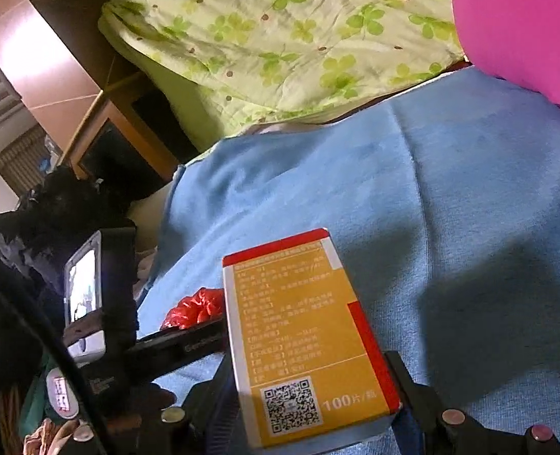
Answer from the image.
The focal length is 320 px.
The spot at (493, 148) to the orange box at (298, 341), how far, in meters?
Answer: 0.265 m
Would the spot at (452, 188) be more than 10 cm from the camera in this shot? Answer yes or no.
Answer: Yes
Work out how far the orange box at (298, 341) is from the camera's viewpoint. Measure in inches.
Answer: 3.8 in
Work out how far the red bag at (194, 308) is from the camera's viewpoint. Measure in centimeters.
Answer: 27.3 cm
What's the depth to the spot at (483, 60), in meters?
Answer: 0.348 m
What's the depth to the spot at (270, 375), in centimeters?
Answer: 9.0 cm
